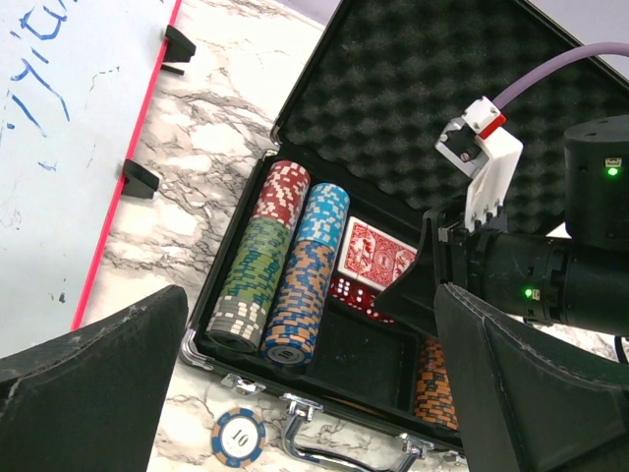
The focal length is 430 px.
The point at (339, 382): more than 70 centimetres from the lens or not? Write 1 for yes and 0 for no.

0

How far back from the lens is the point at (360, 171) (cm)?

Its depth is about 42.3 centimetres.

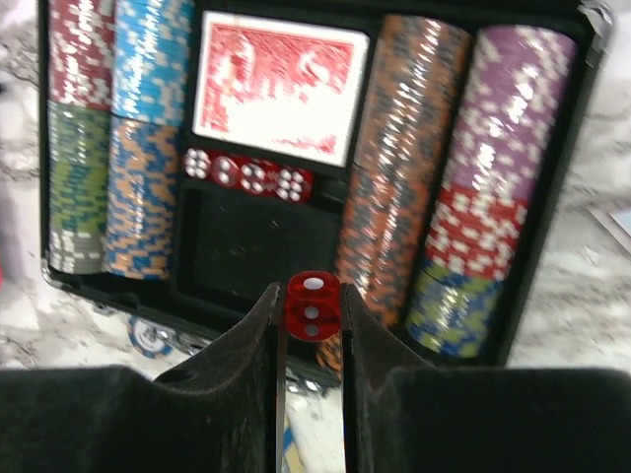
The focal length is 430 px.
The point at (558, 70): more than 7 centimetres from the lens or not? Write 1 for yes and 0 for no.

1

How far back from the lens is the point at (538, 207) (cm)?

Its depth is about 19.1 centimetres.

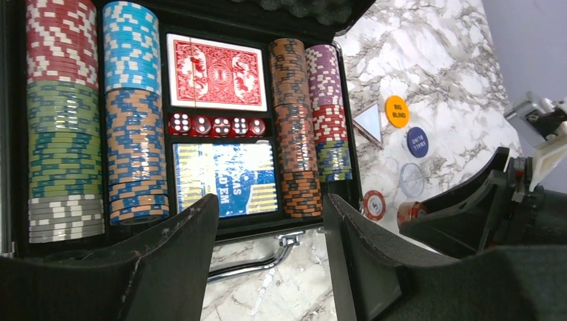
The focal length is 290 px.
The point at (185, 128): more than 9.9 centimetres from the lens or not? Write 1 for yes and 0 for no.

1

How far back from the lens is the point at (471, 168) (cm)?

Its depth is about 51.4 centimetres.

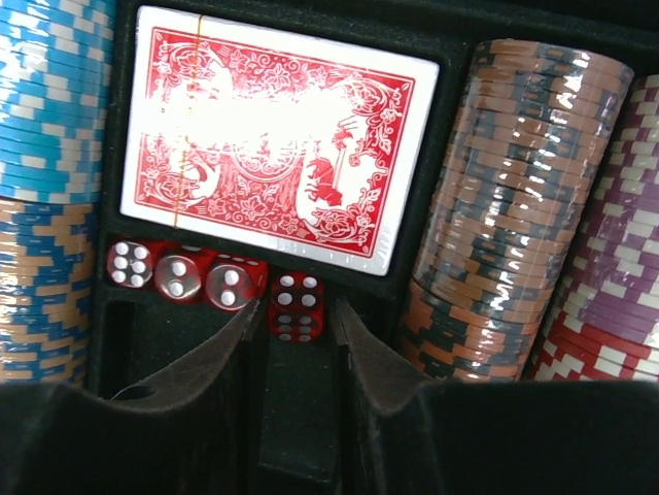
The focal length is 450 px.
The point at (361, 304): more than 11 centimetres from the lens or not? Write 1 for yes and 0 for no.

1

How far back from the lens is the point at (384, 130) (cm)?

Its depth is about 13.2 centimetres.

